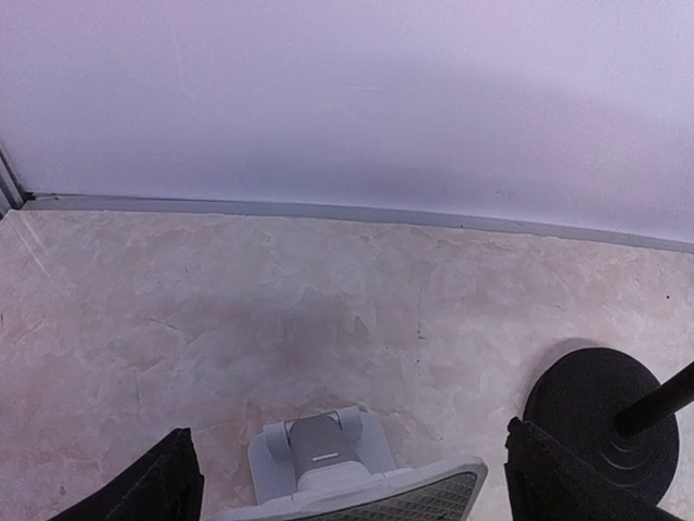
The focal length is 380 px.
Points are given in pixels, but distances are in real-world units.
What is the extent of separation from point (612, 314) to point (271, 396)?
239 millimetres

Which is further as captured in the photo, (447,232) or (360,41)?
(447,232)

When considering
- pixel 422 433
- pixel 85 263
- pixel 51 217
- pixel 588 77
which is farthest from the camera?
pixel 51 217

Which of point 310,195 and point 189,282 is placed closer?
point 189,282

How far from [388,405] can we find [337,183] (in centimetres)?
17.5

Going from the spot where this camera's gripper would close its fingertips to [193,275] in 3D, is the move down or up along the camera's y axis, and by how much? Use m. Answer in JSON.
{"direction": "up", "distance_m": 0.041}

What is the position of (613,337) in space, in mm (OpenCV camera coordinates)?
(185, 53, 220)

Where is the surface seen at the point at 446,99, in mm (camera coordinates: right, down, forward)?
(66, -109, 237)

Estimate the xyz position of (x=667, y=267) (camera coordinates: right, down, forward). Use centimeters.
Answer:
(29.5, 0.6, 26.8)

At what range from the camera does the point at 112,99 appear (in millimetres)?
239

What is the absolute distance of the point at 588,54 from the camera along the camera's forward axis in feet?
0.644

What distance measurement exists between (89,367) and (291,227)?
16.8 centimetres

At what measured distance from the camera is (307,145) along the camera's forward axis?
0.892 feet

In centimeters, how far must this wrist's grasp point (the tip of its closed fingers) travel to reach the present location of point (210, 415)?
11.6

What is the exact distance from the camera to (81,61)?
21.1cm

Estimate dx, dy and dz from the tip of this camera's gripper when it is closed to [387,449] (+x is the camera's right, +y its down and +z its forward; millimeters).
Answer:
(18, 41, 77)

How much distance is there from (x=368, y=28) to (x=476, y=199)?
0.161 m

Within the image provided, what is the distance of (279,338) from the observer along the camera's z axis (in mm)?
214

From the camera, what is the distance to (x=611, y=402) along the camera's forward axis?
0.553 ft

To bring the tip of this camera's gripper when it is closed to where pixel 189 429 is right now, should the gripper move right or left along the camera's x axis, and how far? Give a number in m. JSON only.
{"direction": "left", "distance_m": 0.083}

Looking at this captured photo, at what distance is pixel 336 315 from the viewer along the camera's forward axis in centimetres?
22.6

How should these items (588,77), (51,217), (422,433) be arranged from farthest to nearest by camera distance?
(51,217), (588,77), (422,433)

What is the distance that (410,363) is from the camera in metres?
0.207

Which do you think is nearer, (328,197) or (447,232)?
(447,232)

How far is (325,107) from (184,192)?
147 millimetres

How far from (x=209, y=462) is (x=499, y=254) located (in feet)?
0.758

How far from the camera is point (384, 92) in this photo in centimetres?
23.7
